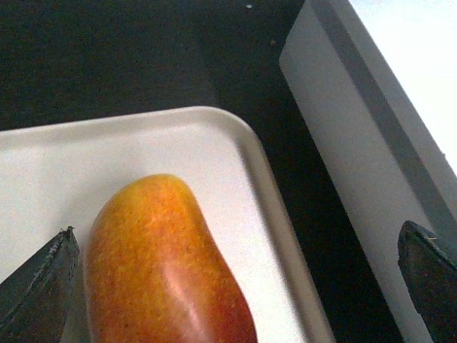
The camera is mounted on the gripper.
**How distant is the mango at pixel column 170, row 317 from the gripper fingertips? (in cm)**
5.0

